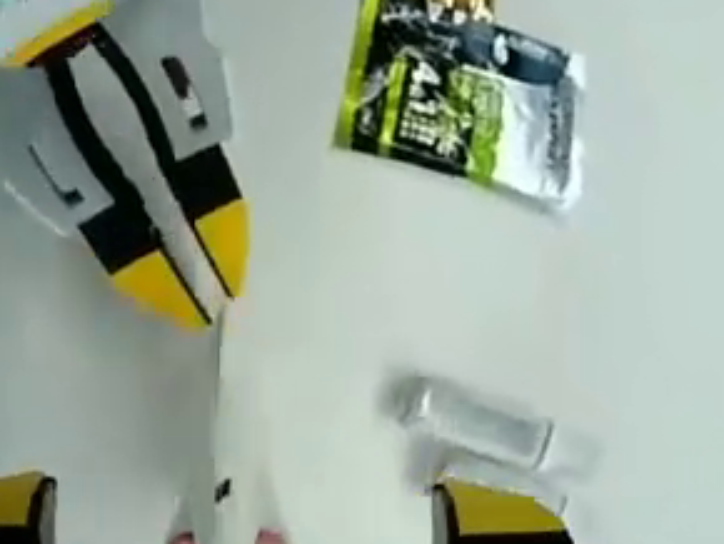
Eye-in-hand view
I'd like the distance from the camera to pixel (518, 300).
about 11.8in
Camera-to-pixel (250, 36) range?
about 11.2in
Pixel (373, 430) is less than 7.2in from camera, true? Reply YES or NO.
NO
